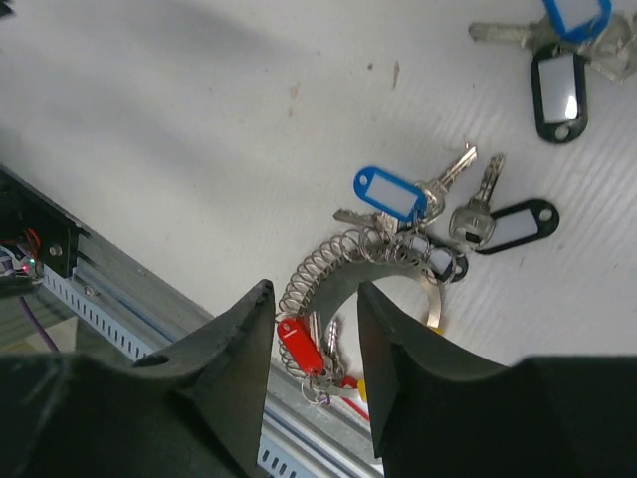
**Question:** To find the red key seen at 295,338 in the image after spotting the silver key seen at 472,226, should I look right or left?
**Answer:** Left

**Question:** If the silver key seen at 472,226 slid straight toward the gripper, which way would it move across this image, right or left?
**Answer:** Left

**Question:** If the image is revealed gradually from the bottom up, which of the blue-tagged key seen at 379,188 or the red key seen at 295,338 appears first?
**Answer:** The red key

